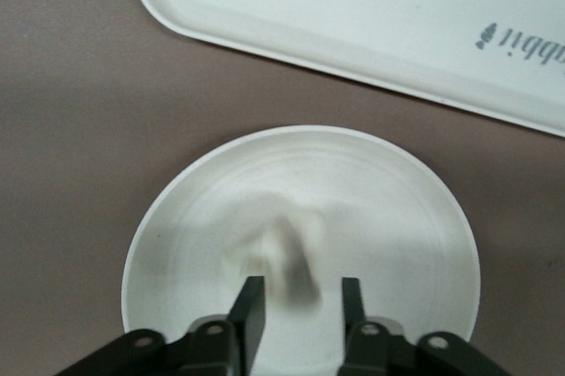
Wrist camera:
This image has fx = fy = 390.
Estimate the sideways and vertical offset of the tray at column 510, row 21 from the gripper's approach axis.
Right by 11.4 centimetres; up by 13.9 centimetres
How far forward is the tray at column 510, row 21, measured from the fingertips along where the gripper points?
6.7 centimetres
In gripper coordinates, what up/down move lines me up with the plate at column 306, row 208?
Up by 3.4 centimetres
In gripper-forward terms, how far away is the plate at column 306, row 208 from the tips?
6.1 centimetres
